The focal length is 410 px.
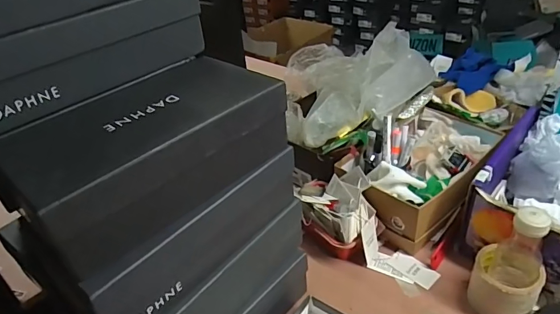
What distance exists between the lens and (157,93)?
49.0cm

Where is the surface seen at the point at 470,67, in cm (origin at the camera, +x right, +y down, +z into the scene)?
(44.8, -21.0, 98.8)

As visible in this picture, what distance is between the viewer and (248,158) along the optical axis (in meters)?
0.489

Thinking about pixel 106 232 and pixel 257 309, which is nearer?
pixel 106 232

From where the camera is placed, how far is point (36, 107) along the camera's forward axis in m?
0.462

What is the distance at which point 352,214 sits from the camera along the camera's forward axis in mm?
704

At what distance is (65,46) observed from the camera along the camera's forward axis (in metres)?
0.464

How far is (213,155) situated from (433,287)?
451 mm

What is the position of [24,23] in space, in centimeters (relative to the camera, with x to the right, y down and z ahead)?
(-27.1, -14.2, 43.1)

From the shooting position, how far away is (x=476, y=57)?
1005mm

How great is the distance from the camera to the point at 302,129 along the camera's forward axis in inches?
33.35

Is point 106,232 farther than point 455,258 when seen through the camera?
No

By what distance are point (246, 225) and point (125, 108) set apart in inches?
8.01

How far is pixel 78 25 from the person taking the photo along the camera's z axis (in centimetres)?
46.6

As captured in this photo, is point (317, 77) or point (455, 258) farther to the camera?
point (317, 77)

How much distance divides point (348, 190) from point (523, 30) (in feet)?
7.614

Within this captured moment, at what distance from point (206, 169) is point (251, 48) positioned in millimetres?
1720

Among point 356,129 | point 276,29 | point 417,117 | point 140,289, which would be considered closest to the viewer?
point 140,289

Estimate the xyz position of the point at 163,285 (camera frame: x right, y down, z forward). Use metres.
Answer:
(-0.127, 0.140, 0.446)

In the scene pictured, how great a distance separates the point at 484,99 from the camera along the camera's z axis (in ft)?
3.090

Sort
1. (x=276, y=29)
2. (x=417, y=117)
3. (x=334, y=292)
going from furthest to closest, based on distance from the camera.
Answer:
(x=276, y=29), (x=417, y=117), (x=334, y=292)

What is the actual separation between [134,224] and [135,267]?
0.043 meters

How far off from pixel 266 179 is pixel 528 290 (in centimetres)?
39.1
